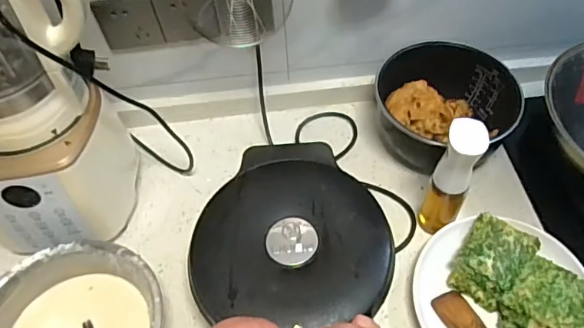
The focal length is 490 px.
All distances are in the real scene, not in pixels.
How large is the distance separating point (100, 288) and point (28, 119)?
0.248m

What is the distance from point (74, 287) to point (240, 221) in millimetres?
246

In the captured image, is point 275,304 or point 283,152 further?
point 283,152

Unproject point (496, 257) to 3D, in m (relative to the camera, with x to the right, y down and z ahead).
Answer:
(0.289, 0.131, 0.672)

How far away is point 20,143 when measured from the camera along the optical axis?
649mm

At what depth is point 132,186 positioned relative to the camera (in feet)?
2.589

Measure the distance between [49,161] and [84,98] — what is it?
95mm

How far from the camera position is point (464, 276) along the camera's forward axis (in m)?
0.678

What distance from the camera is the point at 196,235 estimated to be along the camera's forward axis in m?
0.668

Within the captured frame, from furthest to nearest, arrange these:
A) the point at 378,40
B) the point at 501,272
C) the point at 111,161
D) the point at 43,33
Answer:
the point at 378,40 > the point at 111,161 > the point at 501,272 > the point at 43,33

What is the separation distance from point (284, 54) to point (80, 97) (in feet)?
1.074

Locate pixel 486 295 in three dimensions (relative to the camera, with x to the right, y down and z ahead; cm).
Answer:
(27.1, 18.3, 66.7)

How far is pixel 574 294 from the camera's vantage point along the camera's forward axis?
0.628m

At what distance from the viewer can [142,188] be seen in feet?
2.712

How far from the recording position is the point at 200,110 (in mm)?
905

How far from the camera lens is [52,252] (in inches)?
27.28

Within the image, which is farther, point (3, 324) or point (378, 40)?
point (378, 40)

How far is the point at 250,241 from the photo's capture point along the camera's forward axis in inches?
25.93

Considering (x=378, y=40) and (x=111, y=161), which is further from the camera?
(x=378, y=40)

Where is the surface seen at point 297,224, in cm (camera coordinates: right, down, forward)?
(0.9, 8.1, 66.7)

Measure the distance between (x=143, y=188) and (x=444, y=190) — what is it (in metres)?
0.482

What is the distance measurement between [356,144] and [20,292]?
1.782 ft

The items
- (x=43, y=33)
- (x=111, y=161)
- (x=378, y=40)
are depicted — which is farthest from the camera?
(x=378, y=40)
